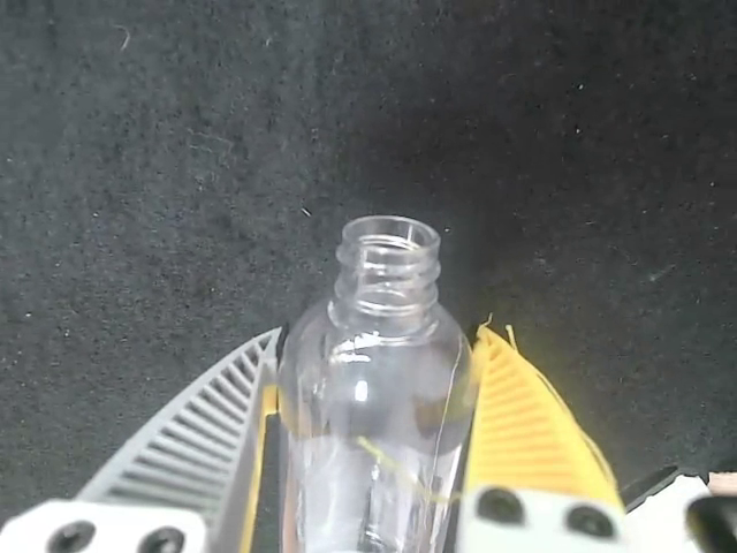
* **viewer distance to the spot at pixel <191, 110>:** 0.151 m
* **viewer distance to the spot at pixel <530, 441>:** 0.097 m
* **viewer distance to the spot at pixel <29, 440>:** 0.203 m
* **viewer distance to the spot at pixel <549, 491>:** 0.086 m
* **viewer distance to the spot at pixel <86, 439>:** 0.203 m
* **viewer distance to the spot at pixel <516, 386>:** 0.112 m
